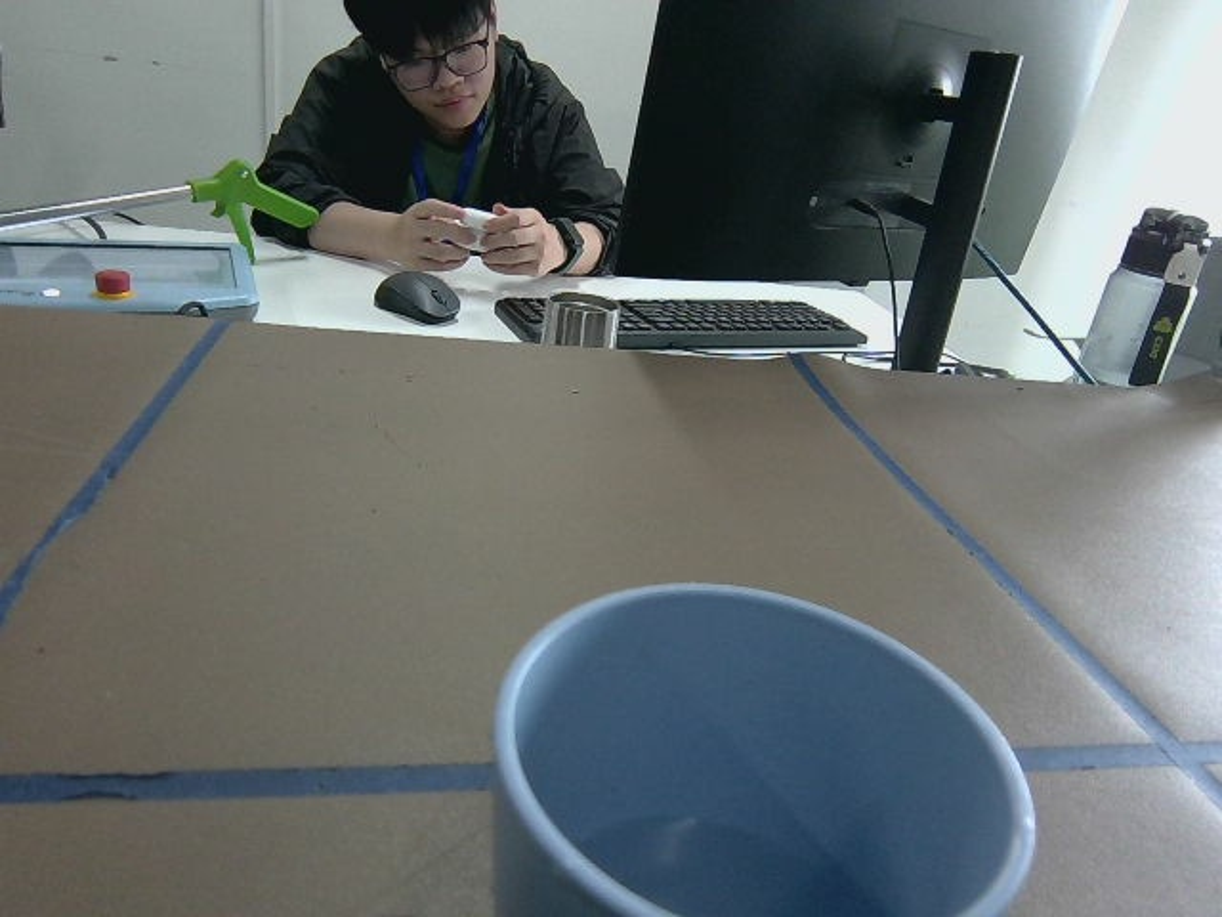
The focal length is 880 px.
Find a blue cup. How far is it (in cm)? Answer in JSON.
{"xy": [718, 749], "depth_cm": 17.5}
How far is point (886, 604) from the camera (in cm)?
37.5
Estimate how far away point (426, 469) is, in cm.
43.2
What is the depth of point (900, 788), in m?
0.159
